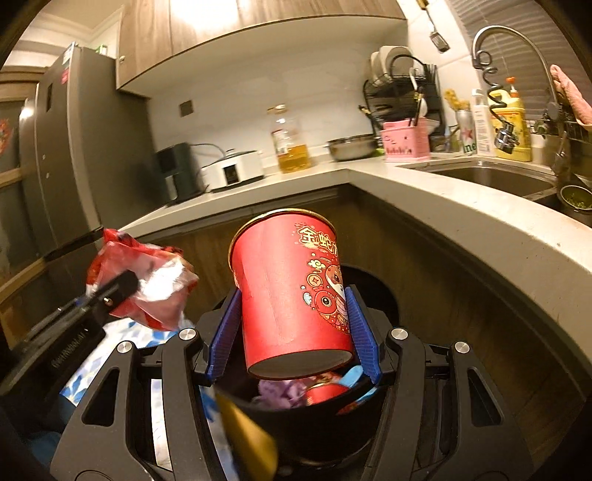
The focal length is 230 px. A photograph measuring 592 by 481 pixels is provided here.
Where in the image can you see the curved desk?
(481, 229)

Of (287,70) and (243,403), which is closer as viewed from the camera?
(243,403)

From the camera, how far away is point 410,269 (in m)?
0.414

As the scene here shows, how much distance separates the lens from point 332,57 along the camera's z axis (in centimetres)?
101.2

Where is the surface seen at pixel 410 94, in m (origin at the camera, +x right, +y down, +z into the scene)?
(0.600, -0.722, 0.869)

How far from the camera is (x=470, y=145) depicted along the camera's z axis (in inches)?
23.59

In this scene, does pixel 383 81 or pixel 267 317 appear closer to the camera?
pixel 267 317

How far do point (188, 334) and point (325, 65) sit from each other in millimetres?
1425

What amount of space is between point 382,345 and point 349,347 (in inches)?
1.01

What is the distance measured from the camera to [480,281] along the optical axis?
0.194 m

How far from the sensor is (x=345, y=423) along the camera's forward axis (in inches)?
6.19

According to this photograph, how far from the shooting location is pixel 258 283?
0.109 meters

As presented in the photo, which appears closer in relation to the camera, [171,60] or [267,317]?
[267,317]

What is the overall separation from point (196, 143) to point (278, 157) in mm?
550

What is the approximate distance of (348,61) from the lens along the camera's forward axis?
101.8cm

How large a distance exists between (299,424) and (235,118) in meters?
1.334

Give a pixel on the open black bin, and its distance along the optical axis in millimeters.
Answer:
[374,399], 163 millimeters

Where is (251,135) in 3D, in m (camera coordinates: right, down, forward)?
(-0.235, -0.563, 1.166)

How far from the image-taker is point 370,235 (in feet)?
2.265
